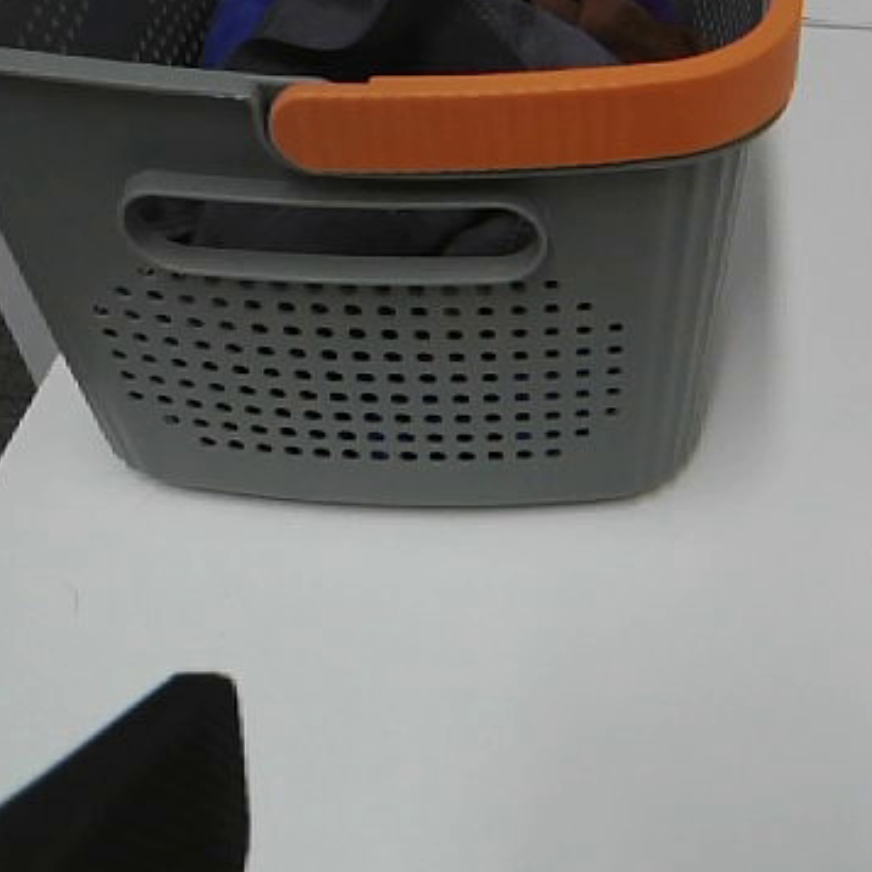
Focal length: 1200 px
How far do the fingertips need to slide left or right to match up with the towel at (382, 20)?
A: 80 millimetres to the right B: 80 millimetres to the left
B
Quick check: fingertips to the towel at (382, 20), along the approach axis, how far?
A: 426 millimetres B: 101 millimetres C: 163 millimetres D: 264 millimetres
A
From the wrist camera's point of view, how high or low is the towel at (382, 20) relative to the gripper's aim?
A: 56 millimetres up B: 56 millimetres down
A
